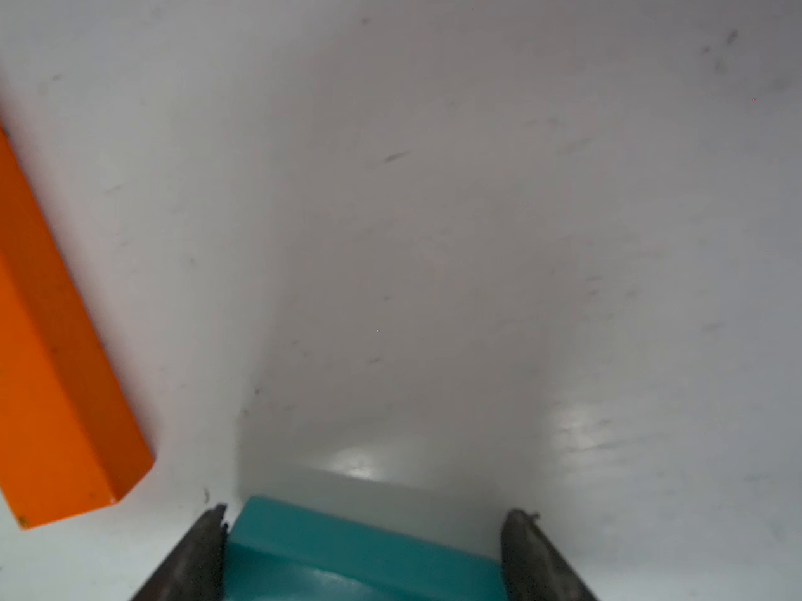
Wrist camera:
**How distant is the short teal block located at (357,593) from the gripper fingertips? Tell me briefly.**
I estimate 1.3 centimeters.

